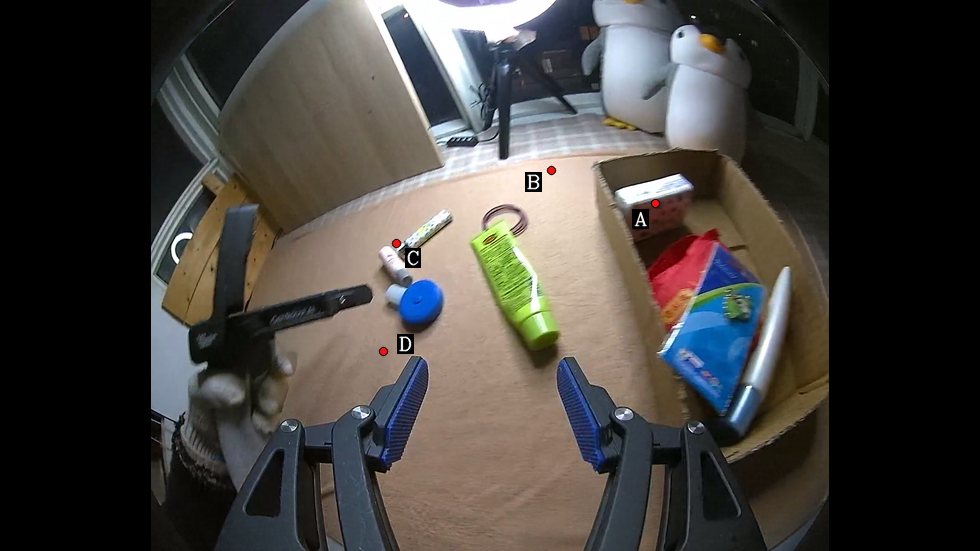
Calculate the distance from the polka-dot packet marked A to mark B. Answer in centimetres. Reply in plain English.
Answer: The distance separating the polka-dot packet marked A and mark B is roughly 17.7 cm.
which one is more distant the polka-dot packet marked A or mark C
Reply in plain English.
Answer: Between the polka-dot packet marked A and mark C, the one lying at greater depth is mark C.
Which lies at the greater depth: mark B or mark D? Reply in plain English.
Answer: Depth comparison of mark B and mark D: the farther is mark B.
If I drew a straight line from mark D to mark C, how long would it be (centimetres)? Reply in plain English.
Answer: The real-world distance between mark D and mark C is approximately 15.8 cm.
